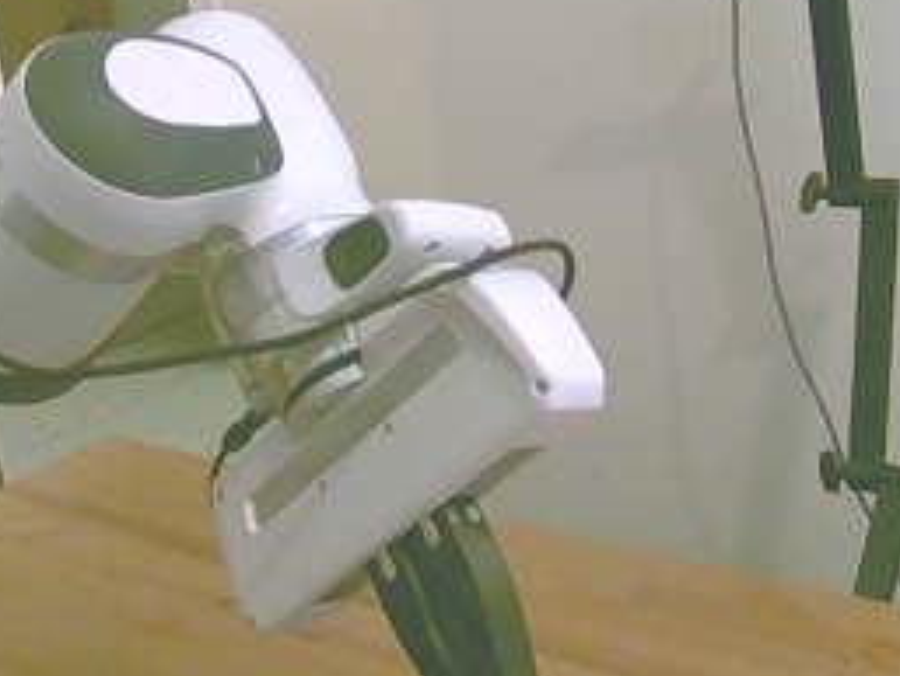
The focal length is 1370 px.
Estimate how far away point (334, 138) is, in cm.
59.7
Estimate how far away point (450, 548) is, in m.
0.516
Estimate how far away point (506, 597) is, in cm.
51.7
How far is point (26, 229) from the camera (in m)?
0.528
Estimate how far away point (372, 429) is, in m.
0.538
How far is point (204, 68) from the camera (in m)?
0.548
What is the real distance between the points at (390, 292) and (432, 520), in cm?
8.8
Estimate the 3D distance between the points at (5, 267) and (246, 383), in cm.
10.8
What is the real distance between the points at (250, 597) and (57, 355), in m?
0.132
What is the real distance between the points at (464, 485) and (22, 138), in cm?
21.4
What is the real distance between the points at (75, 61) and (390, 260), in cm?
14.1
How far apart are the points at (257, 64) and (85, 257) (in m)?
0.127
